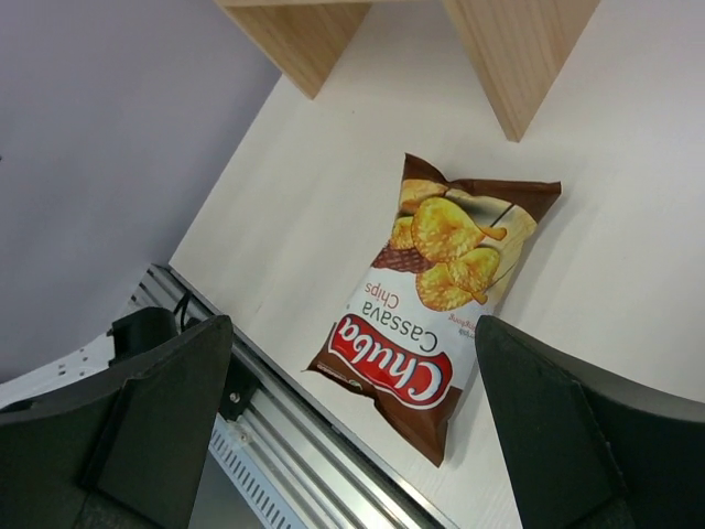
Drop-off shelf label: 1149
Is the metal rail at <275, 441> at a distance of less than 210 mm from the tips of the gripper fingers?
No

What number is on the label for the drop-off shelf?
It's 1149.

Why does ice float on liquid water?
Ice floats because it is less dense than liquid water.

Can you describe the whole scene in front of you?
A brown and white bag of Chuba cassava chips lies on a white surface, with the two dark fingers of my gripper in the foreground. Pale wooden panels stand at the top of the view. A metal frame runs along the edge of the surface at the lower left, beside a plain grey area.

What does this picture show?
It shows a bag of cassava chips lying on a white surface near the dark fingers of a gripper.

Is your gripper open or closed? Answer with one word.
Open

